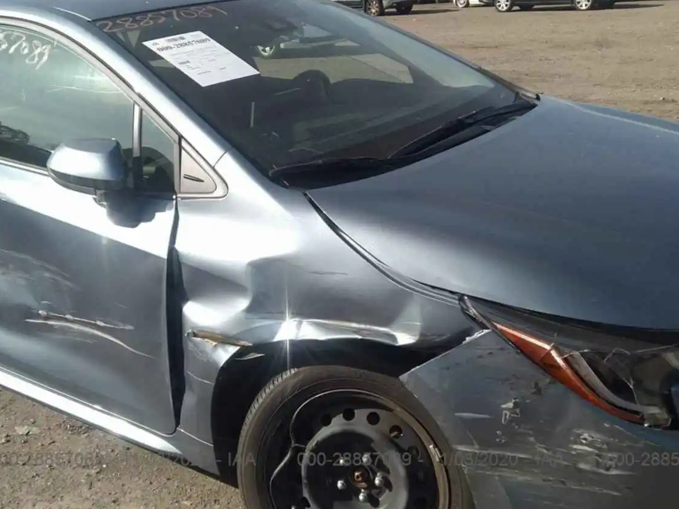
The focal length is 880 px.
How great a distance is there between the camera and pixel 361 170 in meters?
2.69

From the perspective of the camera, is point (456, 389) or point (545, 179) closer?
point (456, 389)

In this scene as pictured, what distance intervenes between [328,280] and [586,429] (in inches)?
29.2

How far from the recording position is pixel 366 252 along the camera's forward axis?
7.75 feet

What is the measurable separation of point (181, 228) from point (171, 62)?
63cm

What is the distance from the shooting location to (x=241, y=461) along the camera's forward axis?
8.59 ft

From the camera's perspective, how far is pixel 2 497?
317 centimetres

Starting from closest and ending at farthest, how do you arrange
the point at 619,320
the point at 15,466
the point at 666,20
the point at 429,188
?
1. the point at 619,320
2. the point at 429,188
3. the point at 15,466
4. the point at 666,20

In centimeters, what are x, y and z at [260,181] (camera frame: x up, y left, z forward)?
(21, 23, 257)

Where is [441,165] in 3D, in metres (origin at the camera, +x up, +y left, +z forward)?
(0.28, -0.31, 2.76)

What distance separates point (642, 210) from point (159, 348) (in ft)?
4.85

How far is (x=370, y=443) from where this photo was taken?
2.44 m

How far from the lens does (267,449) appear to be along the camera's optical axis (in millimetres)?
2558

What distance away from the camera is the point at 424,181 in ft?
8.61

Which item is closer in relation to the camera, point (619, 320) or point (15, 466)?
point (619, 320)

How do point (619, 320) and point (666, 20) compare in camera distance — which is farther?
point (666, 20)

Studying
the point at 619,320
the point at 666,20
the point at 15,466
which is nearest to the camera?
the point at 619,320

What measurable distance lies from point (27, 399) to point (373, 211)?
182 centimetres

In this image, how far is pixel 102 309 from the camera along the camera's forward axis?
2818 mm

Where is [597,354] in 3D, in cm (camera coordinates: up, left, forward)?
(-23, -60, 213)

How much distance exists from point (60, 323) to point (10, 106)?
32.6 inches

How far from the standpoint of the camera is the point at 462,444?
2.22 metres

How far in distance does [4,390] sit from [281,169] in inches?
81.8
